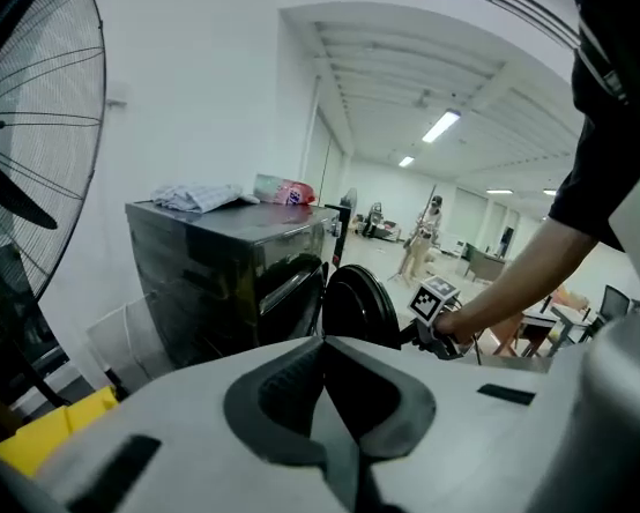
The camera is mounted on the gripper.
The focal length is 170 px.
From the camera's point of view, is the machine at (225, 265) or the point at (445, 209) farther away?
the point at (445, 209)
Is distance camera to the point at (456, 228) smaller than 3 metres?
no
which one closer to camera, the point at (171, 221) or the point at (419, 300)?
the point at (171, 221)
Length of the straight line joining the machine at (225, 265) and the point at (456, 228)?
6.286 metres
